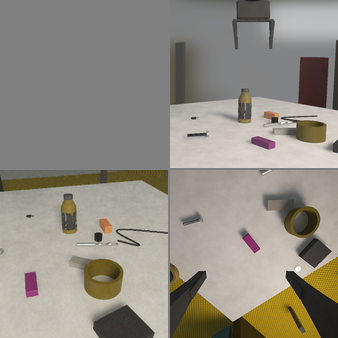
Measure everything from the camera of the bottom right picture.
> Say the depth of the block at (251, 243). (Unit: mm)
It's about 371mm away.
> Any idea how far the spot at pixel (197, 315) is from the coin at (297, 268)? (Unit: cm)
Approximately 183.5cm.
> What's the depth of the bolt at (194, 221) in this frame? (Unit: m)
Estimated at 0.329m.
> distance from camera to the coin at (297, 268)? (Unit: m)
Looks like 0.448m.
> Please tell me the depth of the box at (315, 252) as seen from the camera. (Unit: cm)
Maybe 40.5cm.
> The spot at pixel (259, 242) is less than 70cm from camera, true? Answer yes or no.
Yes.
